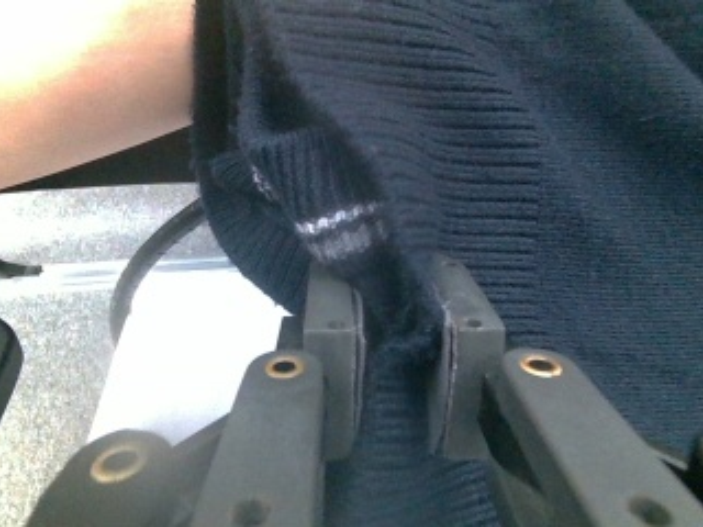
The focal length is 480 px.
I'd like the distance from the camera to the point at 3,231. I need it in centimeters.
126.7 centimeters.

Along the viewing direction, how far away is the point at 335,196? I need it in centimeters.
9.3 centimeters.

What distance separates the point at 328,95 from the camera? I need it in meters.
0.093 meters.

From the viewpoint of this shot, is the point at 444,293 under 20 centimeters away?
Yes.

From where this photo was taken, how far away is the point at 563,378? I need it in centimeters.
6.9 centimeters.

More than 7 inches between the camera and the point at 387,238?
No.

